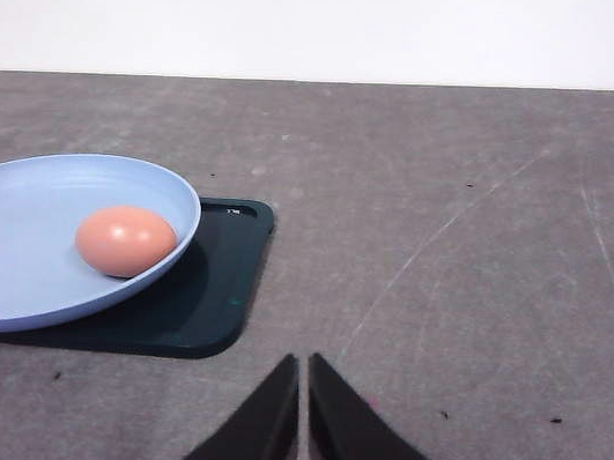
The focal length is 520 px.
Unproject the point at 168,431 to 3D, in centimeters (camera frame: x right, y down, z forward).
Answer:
(-6.4, 9.4, 24.1)

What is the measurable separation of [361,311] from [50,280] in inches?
7.52

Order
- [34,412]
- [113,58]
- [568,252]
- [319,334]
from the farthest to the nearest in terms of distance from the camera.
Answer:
[113,58]
[568,252]
[319,334]
[34,412]

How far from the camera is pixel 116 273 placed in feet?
1.01

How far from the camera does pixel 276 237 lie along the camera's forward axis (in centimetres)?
38.2

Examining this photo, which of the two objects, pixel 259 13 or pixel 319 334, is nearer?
pixel 319 334

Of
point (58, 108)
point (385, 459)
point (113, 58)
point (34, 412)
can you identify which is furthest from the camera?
point (113, 58)

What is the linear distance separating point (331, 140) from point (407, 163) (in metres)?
0.09

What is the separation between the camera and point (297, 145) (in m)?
0.53

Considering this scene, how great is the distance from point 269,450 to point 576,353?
0.26 meters

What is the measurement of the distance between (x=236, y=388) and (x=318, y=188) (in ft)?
0.73

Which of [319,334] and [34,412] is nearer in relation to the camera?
[34,412]

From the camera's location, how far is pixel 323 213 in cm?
41.3

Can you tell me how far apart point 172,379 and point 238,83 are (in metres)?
0.50

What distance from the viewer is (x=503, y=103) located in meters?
0.64

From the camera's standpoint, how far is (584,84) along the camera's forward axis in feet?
2.24

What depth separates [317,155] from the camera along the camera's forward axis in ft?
1.66

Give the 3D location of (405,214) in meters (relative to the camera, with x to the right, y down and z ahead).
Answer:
(0.078, -0.012, 0.413)

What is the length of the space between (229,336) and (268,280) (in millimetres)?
62

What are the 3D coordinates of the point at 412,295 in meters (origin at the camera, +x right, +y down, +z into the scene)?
(0.066, 0.041, 0.328)

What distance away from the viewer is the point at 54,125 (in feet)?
1.83

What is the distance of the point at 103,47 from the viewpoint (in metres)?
0.70

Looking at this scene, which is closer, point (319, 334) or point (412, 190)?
point (319, 334)
